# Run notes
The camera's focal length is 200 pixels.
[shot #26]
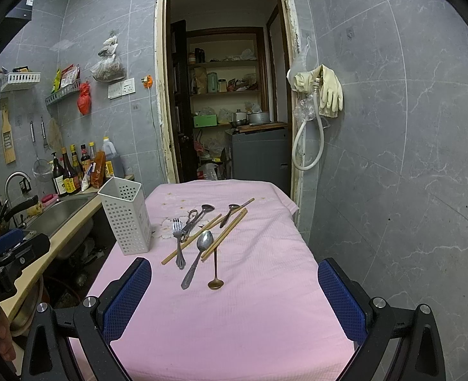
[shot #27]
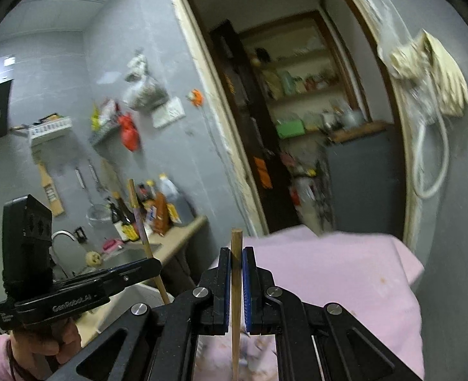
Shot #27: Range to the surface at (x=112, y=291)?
118 mm.
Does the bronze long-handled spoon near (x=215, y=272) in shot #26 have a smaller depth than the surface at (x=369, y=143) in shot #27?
Yes.
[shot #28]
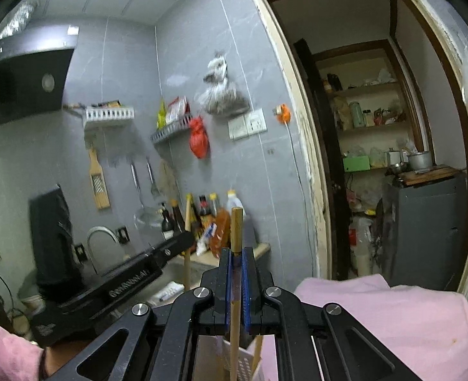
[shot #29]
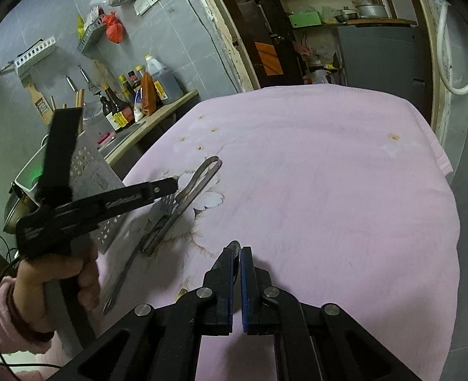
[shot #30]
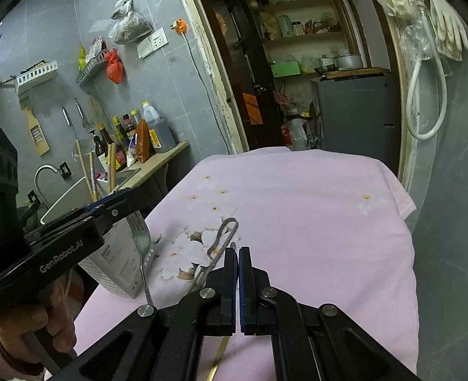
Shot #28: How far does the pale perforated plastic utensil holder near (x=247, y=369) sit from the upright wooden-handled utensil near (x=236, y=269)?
179 mm.
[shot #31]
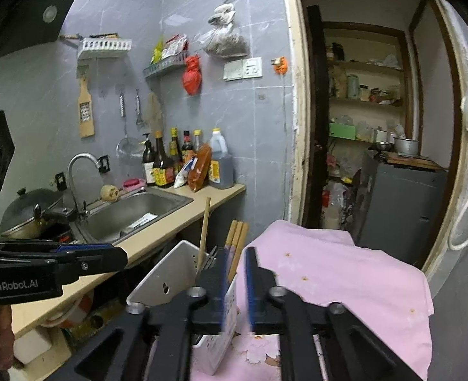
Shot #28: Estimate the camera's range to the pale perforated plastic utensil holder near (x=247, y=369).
168 mm.
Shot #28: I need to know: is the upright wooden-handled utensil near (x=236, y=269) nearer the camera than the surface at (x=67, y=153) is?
Yes.
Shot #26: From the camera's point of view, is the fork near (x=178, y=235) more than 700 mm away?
No.
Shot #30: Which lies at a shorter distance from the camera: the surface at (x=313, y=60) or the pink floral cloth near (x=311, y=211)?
The pink floral cloth near (x=311, y=211).
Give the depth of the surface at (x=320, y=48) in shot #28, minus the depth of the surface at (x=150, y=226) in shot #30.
1075 mm.
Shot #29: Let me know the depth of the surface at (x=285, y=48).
1077 mm.
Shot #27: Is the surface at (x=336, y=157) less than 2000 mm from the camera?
Yes.
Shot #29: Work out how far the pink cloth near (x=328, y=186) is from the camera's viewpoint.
159 mm.
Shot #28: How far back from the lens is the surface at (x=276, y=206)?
763 mm.
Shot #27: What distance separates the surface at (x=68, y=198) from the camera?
753 mm.
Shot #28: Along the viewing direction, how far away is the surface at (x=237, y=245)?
116 mm.
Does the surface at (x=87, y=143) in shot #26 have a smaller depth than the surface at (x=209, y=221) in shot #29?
No.
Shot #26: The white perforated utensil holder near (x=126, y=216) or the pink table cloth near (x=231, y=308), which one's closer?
The pink table cloth.
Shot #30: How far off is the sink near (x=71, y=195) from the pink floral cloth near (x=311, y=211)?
376 mm.
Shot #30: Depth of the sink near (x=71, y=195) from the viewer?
229 mm.
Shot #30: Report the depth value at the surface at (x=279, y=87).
1760 mm.
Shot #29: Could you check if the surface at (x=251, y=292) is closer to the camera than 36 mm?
No.
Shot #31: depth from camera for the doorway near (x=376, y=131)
1388 mm.
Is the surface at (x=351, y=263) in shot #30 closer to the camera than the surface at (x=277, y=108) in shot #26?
Yes.
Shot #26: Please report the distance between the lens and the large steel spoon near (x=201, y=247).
427 mm.
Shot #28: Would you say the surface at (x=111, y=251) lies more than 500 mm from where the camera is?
Yes.
